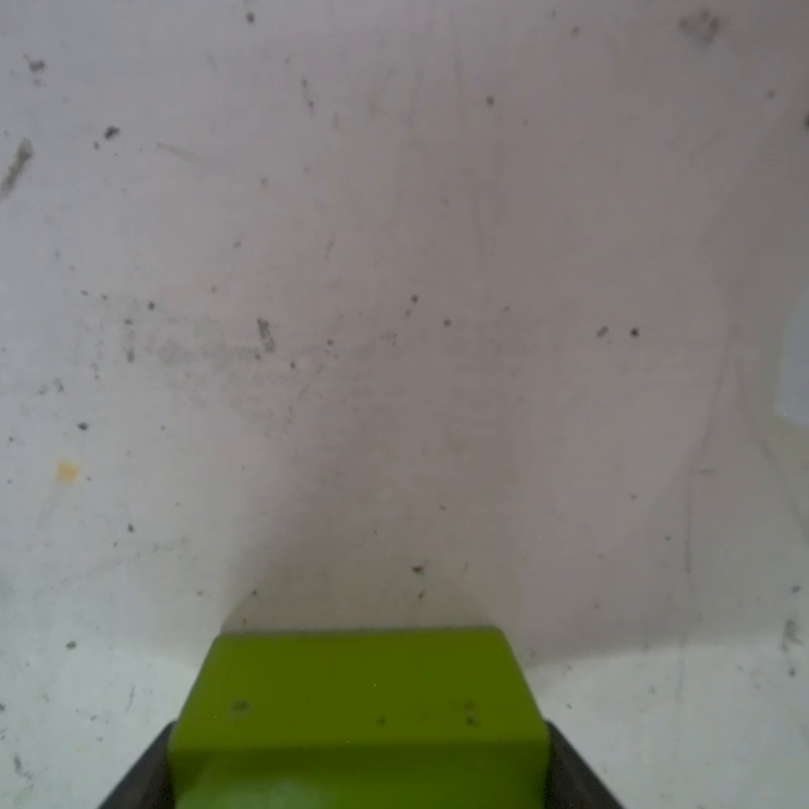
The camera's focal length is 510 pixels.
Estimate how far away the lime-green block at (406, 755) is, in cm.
8.1
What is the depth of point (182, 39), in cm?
8.3
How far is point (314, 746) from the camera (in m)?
0.078
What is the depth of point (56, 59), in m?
0.084
